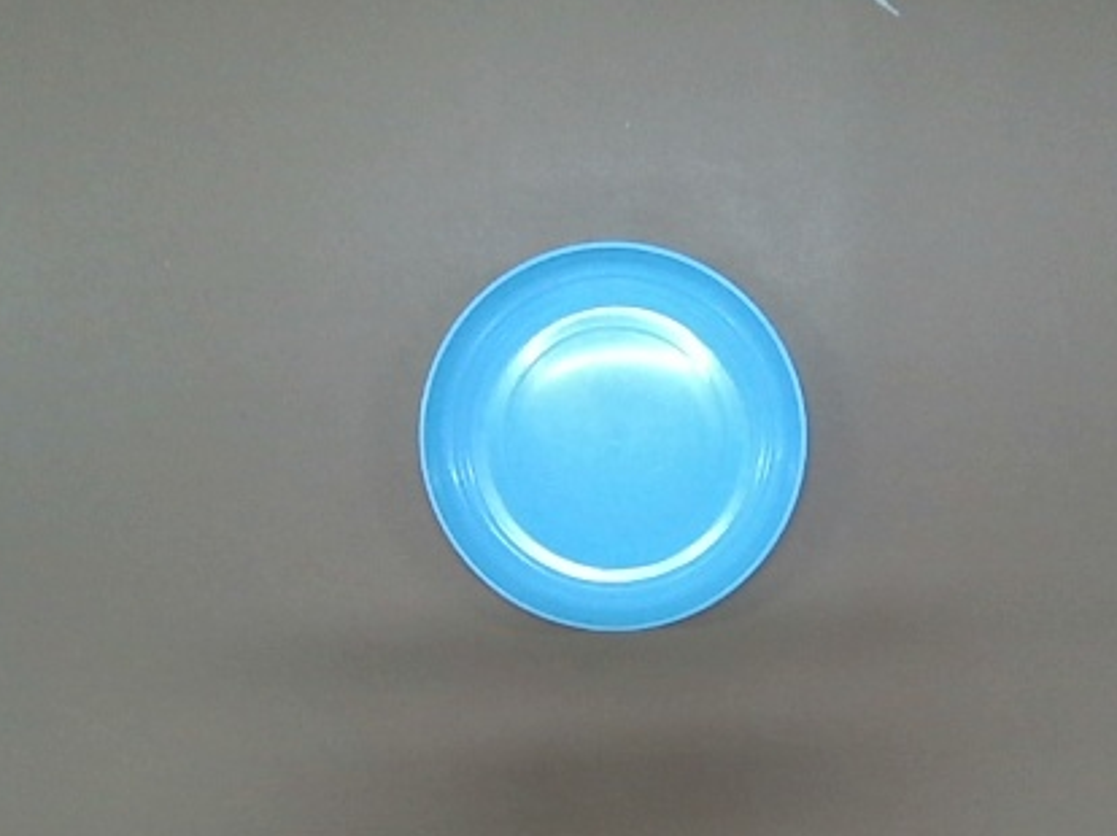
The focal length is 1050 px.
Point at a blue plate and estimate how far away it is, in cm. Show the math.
Pixel: (613, 435)
Opposite edges: (419, 438), (808, 438)
Size in pixels = 808 - 419 = 389 px
Physical size: about 19.9 cm
Depth = focal length * physical size / size in pixels = 1050 * 19.9 / 389 = 53.7 cm
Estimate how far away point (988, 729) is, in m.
0.58
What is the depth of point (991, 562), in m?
0.57
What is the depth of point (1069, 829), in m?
0.59
